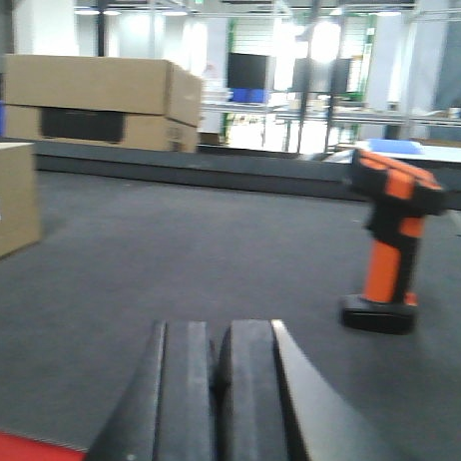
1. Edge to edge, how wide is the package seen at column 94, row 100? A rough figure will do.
0.2m.
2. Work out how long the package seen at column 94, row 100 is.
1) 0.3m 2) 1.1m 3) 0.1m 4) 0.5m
4
